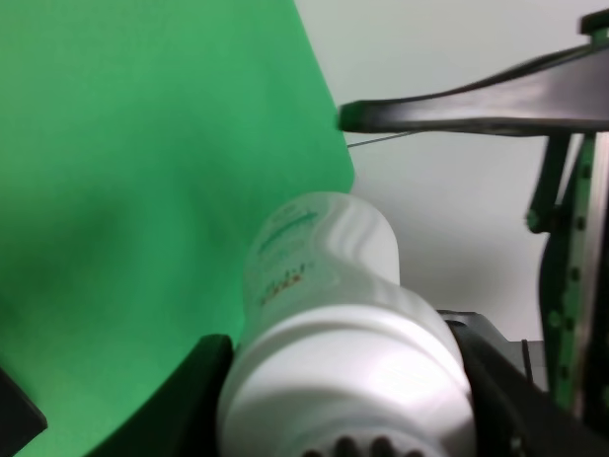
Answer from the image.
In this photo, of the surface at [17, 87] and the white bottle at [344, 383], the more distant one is the surface at [17, 87].
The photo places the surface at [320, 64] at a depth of 28 in.
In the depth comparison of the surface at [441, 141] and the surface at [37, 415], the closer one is the surface at [37, 415].
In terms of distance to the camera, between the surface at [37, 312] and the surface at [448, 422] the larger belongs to the surface at [37, 312].
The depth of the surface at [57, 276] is 15 in.
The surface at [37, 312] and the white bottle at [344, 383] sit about 13 in from each other.
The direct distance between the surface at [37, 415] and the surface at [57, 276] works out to 3 in.
